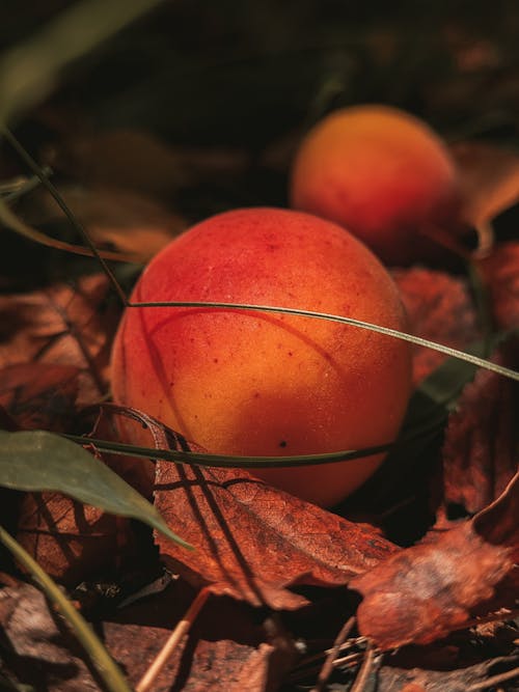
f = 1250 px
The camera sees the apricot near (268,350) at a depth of 18cm.
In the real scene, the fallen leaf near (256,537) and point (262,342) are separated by 3cm, point to point.
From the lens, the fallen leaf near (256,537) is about 18cm away.
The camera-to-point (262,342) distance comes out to 18cm.
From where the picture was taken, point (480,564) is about 17cm away.
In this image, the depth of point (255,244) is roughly 19cm.
